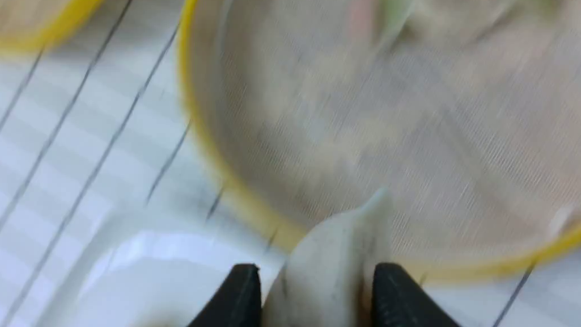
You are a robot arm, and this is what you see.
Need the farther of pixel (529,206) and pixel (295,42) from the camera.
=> pixel (295,42)
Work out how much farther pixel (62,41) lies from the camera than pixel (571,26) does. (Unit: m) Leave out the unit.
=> 0.129
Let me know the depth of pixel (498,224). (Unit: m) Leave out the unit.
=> 0.276
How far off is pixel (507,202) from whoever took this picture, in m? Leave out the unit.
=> 0.280
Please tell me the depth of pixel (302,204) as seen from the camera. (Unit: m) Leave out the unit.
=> 0.308
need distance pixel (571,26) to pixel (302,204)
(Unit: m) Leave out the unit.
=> 0.179
